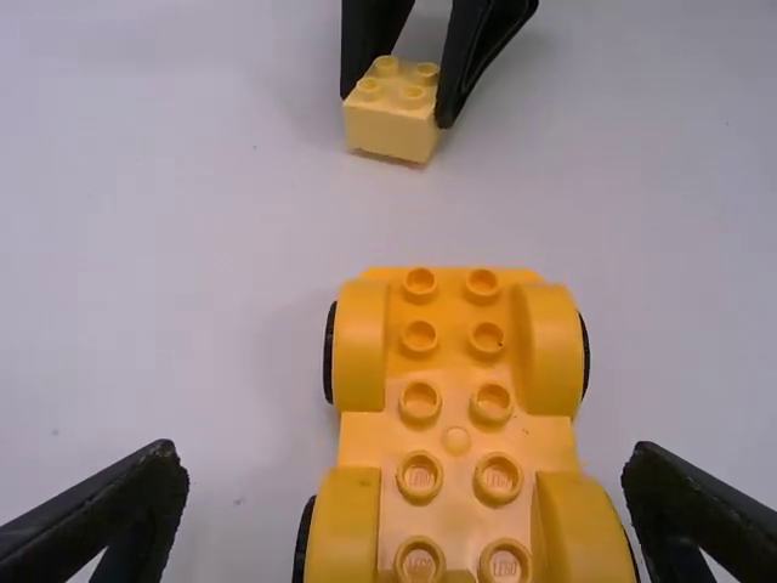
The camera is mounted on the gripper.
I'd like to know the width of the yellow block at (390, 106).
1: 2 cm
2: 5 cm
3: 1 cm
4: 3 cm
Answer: 4
